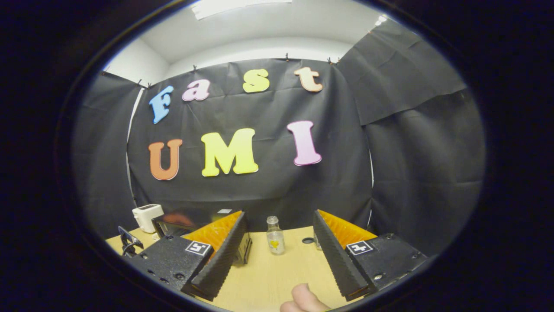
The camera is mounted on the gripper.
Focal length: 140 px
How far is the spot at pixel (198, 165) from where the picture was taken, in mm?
752
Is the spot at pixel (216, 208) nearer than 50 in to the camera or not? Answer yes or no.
Yes.
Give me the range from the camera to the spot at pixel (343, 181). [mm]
770
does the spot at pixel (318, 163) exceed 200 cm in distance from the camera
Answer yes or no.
No.
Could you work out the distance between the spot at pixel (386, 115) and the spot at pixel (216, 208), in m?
1.152
